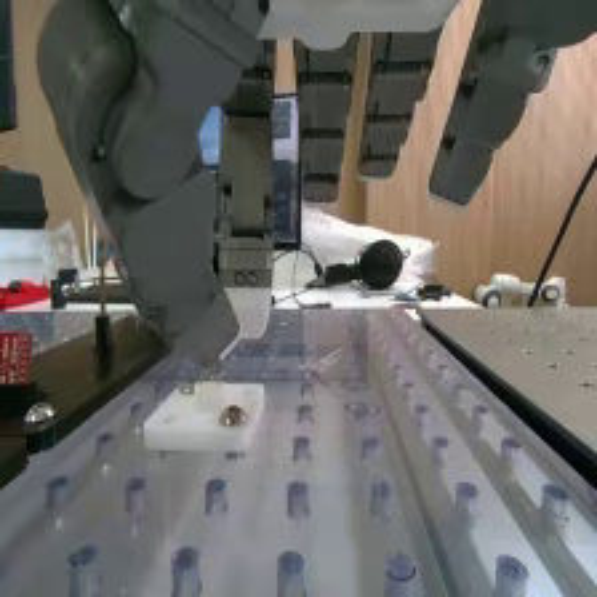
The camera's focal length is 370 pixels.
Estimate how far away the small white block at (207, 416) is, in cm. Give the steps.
Real size ≈ 4.0 cm
Edges: (153, 414), (260, 419)
Size in pixels = √((260 - 153)² + (419 - 414)²) = 107 px
Depth = focal length × real size / size in pixels = 370 × 4.0 / 107 = 13.8 cm
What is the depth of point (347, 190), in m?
2.640
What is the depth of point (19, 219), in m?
1.175
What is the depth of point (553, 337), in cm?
26.0
